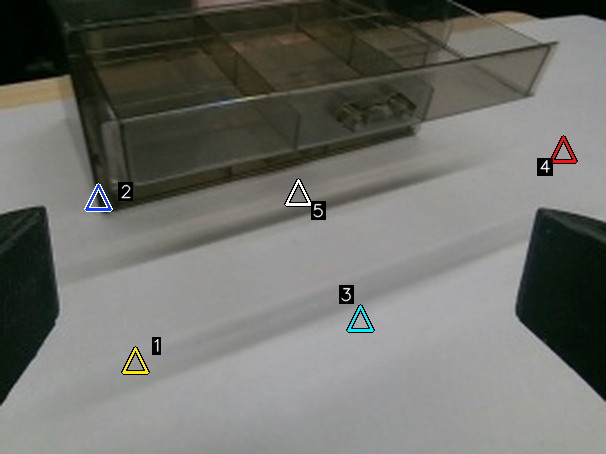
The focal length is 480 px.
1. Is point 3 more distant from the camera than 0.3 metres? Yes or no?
no
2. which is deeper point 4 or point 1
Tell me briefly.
Point 4 lies farther out.
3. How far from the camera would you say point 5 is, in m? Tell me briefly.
0.291 metres.
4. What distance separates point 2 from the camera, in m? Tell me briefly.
I'd estimate 0.264 metres.
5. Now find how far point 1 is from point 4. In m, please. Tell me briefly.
I get 0.326 metres.
